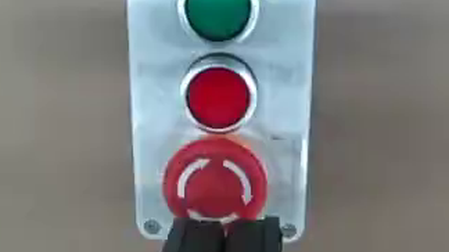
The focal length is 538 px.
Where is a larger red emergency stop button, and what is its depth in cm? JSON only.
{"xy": [214, 180], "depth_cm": 19.5}
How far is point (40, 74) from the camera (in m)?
0.279
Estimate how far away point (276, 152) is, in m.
0.213
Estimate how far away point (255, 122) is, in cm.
20.9
